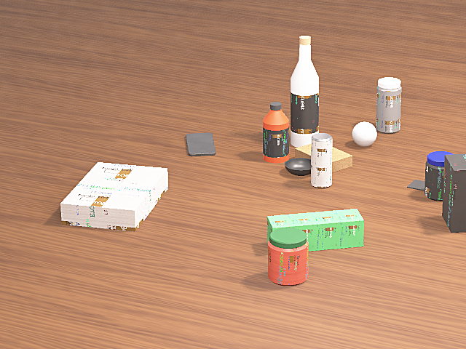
<question>How far back from the lens is the phone at pixel (200, 145)? Measure in m.</question>
<answer>4.11</answer>
<question>Which is the more distant of the spot at (397, 55) and the bowl at pixel (298, 166)?</question>
<answer>spot at (397, 55)</answer>
<question>Range to the box at pixel (114, 196)? Measure in m.</question>
<answer>3.67</answer>
<question>Distance of the spot at (317, 238) from the lens? Measure in m.</question>
<answer>3.49</answer>
<question>Give me the depth of the spot at (65, 198). Measure in m.</question>
<answer>3.66</answer>
